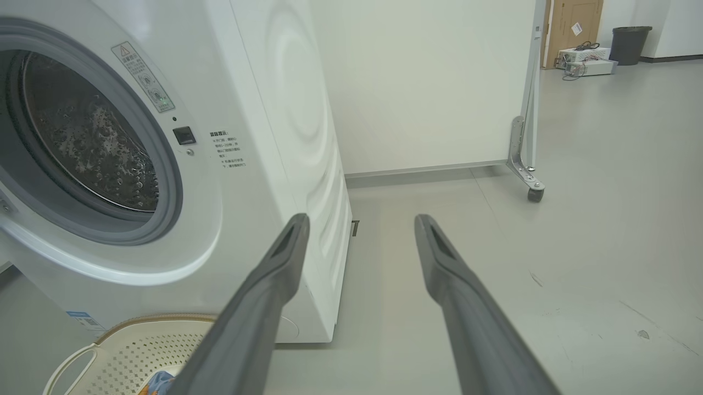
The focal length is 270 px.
The camera is separated from point (261, 295) by 0.075 m.
Comparing point (573, 130) and point (563, 281), the smaller distance from the camera belongs to point (563, 281).
The straight-line distance between point (573, 130) and point (393, 340) is 1.420 m.
Relative to the camera, point (393, 340) sits at a depth of 0.565 m.
The range from the camera to point (503, 187) is 0.985 m.
The camera is separated from point (196, 271) by 0.447 m.
Point (395, 319) is at a depth of 0.609 m.
